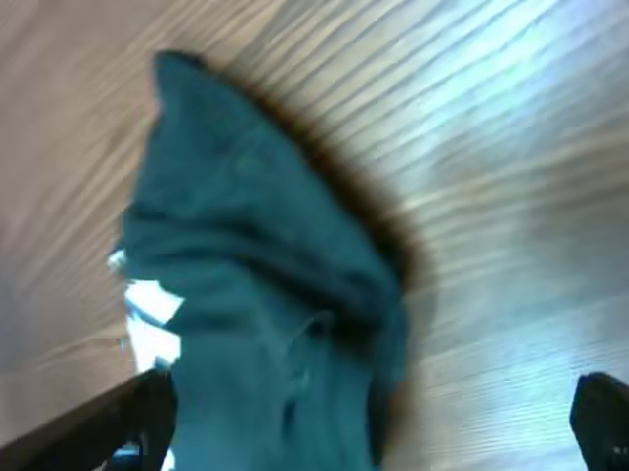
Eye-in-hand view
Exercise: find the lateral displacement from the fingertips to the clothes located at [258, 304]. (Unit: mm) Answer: 61 mm to the left
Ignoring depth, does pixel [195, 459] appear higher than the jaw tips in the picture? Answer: no
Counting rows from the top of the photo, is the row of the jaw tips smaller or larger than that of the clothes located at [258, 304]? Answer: larger
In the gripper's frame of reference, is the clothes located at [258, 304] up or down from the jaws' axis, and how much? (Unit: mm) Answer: 56 mm down
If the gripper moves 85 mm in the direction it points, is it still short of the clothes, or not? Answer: yes
